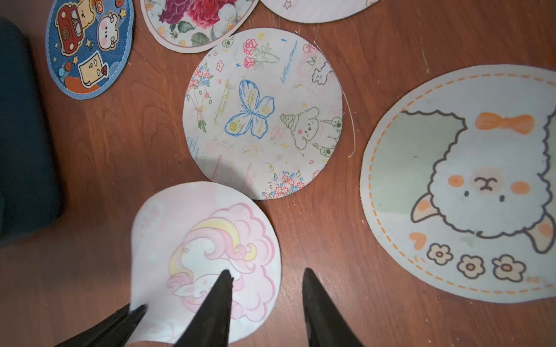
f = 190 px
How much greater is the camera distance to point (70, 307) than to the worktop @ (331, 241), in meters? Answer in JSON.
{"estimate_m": 0.105}
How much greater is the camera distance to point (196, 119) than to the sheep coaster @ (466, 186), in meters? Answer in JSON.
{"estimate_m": 0.068}
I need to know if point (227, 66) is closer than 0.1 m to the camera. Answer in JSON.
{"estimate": false}
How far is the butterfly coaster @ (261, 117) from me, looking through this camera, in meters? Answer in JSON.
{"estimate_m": 0.209}
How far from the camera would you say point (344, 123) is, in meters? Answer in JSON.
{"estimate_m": 0.187}
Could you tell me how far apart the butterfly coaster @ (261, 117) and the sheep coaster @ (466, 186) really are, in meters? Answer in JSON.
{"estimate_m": 0.191}
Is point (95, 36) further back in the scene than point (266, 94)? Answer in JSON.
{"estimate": true}
